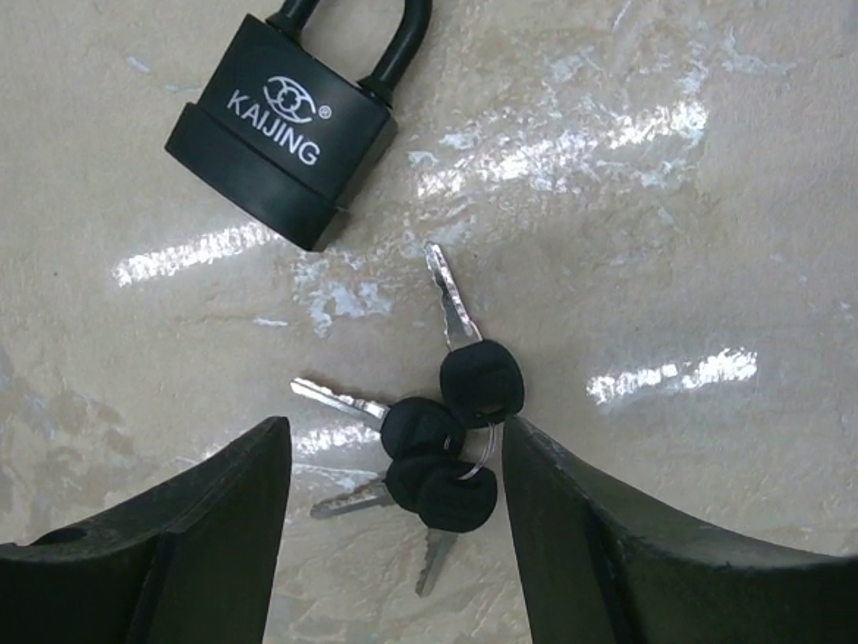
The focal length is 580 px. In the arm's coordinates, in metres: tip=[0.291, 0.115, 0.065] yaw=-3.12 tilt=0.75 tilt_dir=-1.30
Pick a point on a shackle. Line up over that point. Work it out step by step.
Shackle: at (399, 52)
Spot straight below the gripper: (430, 388)
Gap right in the image ~ -0.006 m
Gap up in the image ~ 0.104 m
Image right, in the arm's axes = (cos(yaw), sin(yaw)) = (cos(-3.12), sin(-3.12)) = (-1.000, -0.022)
Image up, in the arm's axes = (-sin(yaw), cos(yaw)) = (0.022, -1.000)
Move = gap right * image right + gap up * image up = -0.006 * (-1.000, -0.022) + 0.104 * (0.022, -1.000) = (0.008, -0.104) m
Target = tip + move = (0.291, 0.115) + (0.008, -0.104) = (0.299, 0.011) m
Length of the move = sqrt(0.008**2 + (-0.104)**2) = 0.104 m
Lined up to begin with (within 0.02 m)? 0.104 >= 0.02, so no
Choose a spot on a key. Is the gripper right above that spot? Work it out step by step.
Key: at (415, 426)
Spot straight below the gripper: (430, 388)
Gap right in the image ~ -0.003 m
Gap up in the image ~ -0.012 m
Image right, in the arm's axes = (cos(yaw), sin(yaw)) = (cos(-3.12), sin(-3.12)) = (-1.000, -0.022)
Image up, in the arm's axes = (-sin(yaw), cos(yaw)) = (0.022, -1.000)
Move = gap right * image right + gap up * image up = -0.003 * (-1.000, -0.022) + (-0.012) * (0.022, -1.000) = (0.003, 0.012) m
Target = tip + move = (0.291, 0.115) + (0.003, 0.012) = (0.294, 0.127) m
Length of the move = sqrt(0.003**2 + 0.012**2) = 0.012 m
Lined up (within 0.02 m)? 0.012 < 0.02, so yes
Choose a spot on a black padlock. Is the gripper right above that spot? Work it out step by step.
Black padlock: at (282, 135)
Spot straight below the gripper: (430, 388)
Gap right in the image ~ -0.038 m
Gap up in the image ~ 0.080 m
Image right, in the arm's axes = (cos(yaw), sin(yaw)) = (cos(-3.12), sin(-3.12)) = (-1.000, -0.022)
Image up, in the arm's axes = (-sin(yaw), cos(yaw)) = (0.022, -1.000)
Move = gap right * image right + gap up * image up = -0.038 * (-1.000, -0.022) + 0.080 * (0.022, -1.000) = (0.040, -0.079) m
Target = tip + move = (0.291, 0.115) + (0.040, -0.079) = (0.331, 0.036) m
Length of the move = sqrt(0.040**2 + (-0.079)**2) = 0.089 m
Lined up (within 0.02 m)? 0.089 >= 0.02, so no
